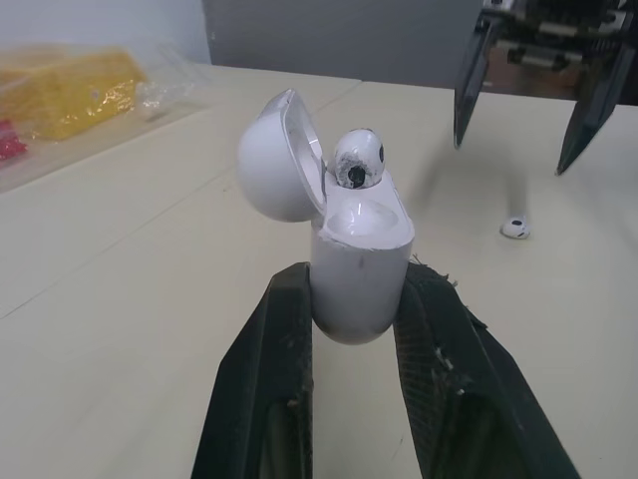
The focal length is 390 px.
Compare the depth of the case at column 360, row 269 and the spot at column 455, row 208; which is closer to the camera?
Answer:
the case at column 360, row 269
Compare the depth of the spot at column 47, row 285 and the spot at column 294, row 358; which is closer to the camera?
Answer:
the spot at column 294, row 358
Compare the depth of the spot at column 375, row 294 and the spot at column 515, row 38; which is closer to the camera?
Answer:
the spot at column 375, row 294
What's the range from the camera to the spot at column 63, row 106 in centimetres? Roughly is fine.
Answer:
approximately 43 centimetres
Distance of the spot at column 46, row 109 from the lens in centimetres? Roughly is fine.
Answer:
approximately 41 centimetres
